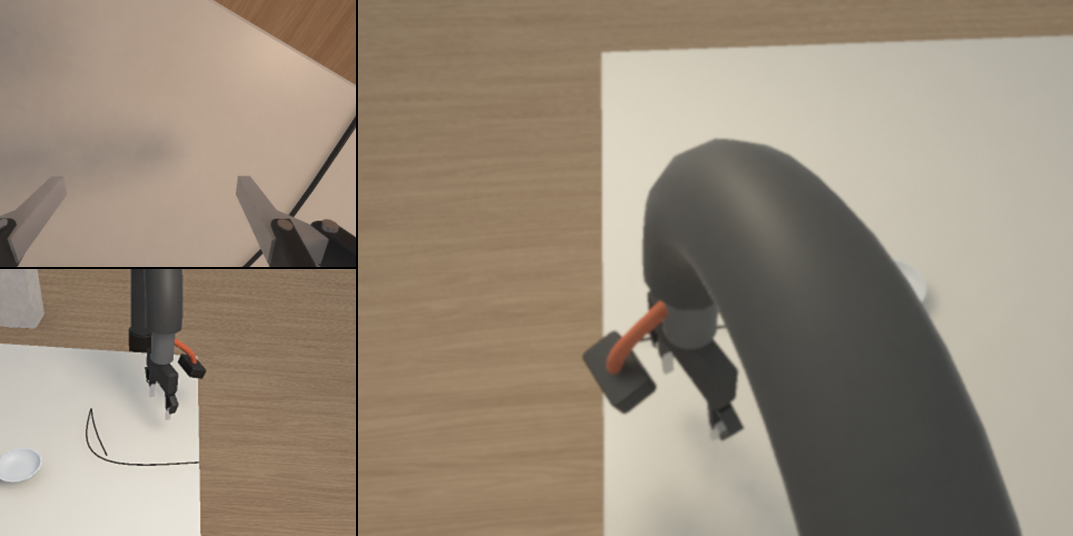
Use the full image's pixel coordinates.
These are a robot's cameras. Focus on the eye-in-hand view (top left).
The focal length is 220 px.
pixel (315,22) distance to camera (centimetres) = 94.1
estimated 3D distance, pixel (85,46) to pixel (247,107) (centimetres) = 11.3
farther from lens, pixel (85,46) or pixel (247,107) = pixel (247,107)
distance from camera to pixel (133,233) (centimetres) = 19.2
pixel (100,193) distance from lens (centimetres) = 17.3
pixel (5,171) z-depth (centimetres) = 16.0
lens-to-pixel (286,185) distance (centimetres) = 18.1
